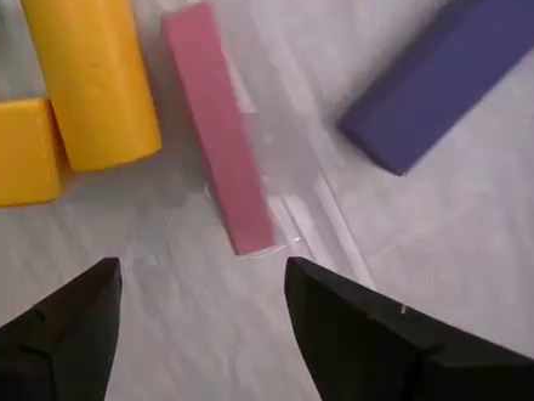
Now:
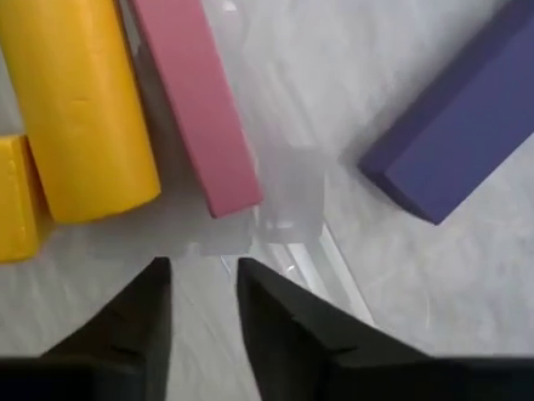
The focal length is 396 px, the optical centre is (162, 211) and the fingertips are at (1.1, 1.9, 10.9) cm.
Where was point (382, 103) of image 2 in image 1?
[358, 72]
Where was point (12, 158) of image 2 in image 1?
[39, 118]
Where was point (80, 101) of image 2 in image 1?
[96, 74]
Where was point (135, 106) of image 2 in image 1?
[141, 74]
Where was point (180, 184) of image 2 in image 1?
[178, 139]
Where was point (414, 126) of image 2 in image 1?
[384, 91]
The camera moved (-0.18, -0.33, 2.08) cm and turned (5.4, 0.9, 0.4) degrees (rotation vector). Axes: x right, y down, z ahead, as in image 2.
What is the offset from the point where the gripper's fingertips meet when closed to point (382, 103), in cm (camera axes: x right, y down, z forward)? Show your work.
In image 1: (358, 72)
Lens distortion: small
Corrected for the turn = (358, 72) rotated by (-5.4, -0.9, -0.4) degrees = (344, 112)
Shift in x = 344 - 382 = -38 px
Pixels from centre = 344 - 162 = 182 px
Depth = (focal length * move right - pixels from centre * move ahead) / shift = (396 * (-0.18) - 182 * 2.08) / (-38) = (-71.28 - 378.56) / (-38) = -449.84 / (-38) = 11.8 cm
Right of the camera = (x - centre x) * depth / focal length = (382 - 162) * 11.8 / 396 = 6.6 cm
Down from the camera = (y - centre y) * depth / focal length = (103 - 211) * 11.8 / 396 = -3.2 cm
From the fingertips = (right, down, depth) - fingertips = (6.6, -3.2, 11.8) - (1.1, 1.9, 10.9) = (5.5, -5.1, 0.9) cm
Between the fingers? no
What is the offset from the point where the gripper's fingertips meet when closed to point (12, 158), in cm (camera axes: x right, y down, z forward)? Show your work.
In image 1: (39, 118)
Lens distortion: small
Corrected for the turn = (39, 118) rotated by (-5.4, -0.9, -0.4) degrees = (34, 157)
Shift in x = 34 - 12 = 22 px
Pixels from centre = 34 - 162 = -128 px
Depth = (focal length * move right - pixels from centre * move ahead) / shift = (396 * (-0.18) - (-128) * 2.08) / 22 = (-71.28 - (-266.24)) / 22 = 194.96 / 22 = 8.9 cm
Right of the camera = (x - centre x) * depth / focal length = (12 - 162) * 8.9 / 396 = -3.4 cm
Down from the camera = (y - centre y) * depth / focal length = (158 - 211) * 8.9 / 396 = -1.2 cm
From the fingertips = (right, down, depth) - fingertips = (-3.4, -1.2, 8.9) - (1.1, 1.9, 10.9) = (-4.5, -3.1, -2.0) cm
Between the fingers? no
